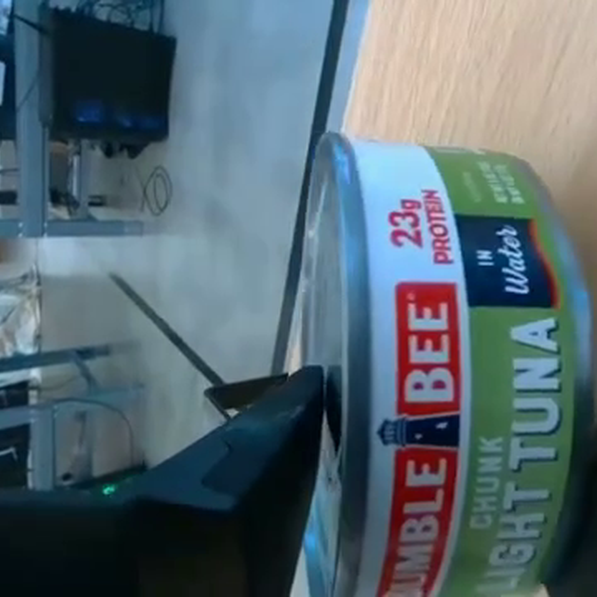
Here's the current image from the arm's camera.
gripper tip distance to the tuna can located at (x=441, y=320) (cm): 4.4
